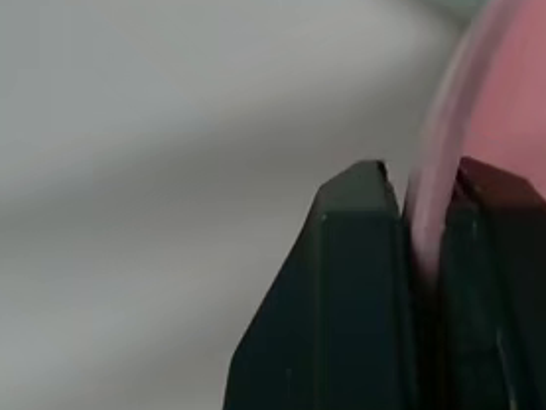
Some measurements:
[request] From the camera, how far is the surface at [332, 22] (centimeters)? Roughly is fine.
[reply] 19 cm.
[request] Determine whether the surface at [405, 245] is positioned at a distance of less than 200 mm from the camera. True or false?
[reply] True.
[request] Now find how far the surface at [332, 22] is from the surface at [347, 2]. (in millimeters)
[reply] 7 mm.
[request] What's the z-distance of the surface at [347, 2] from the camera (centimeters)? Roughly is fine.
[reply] 19 cm.
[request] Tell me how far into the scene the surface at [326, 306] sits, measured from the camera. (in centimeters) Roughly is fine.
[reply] 7 cm.
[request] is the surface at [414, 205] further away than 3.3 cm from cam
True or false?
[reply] True.
